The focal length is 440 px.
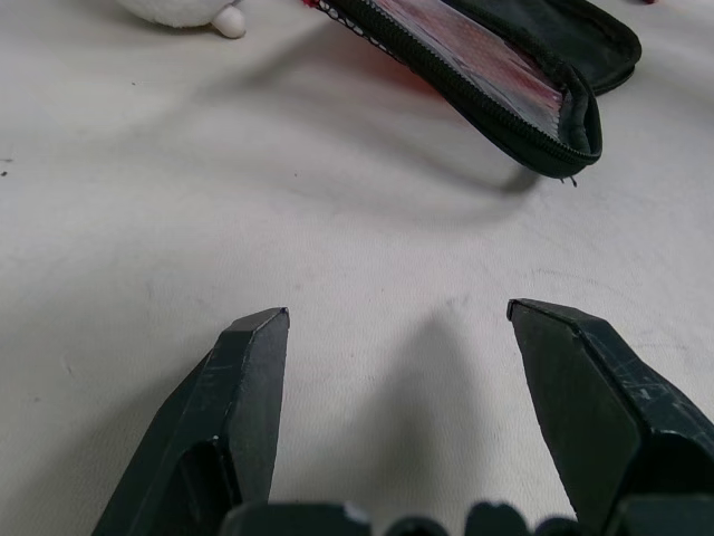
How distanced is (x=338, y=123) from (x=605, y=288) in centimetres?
11.3

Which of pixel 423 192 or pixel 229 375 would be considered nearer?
pixel 229 375

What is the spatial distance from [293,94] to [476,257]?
10.0cm

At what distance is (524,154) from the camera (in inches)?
5.05

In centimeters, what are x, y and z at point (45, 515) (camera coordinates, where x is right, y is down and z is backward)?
(-6.0, 4.8, -8.4)

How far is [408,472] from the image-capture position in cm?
9.9

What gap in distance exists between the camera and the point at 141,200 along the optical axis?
0.448ft

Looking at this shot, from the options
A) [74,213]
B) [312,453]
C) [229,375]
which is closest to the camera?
[229,375]

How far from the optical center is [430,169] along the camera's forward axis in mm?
166

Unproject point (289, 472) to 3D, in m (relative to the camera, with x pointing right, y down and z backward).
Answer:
(-0.015, 0.044, -0.095)

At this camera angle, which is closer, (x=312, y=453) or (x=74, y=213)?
(x=312, y=453)

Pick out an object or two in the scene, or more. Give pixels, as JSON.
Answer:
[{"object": "case", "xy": [501, 91]}]

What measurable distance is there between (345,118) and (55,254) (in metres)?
0.11

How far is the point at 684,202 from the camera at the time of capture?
17.9 centimetres

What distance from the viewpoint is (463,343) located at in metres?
0.12

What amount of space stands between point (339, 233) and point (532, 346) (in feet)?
0.23

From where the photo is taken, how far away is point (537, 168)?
0.429 feet

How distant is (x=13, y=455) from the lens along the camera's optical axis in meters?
0.09
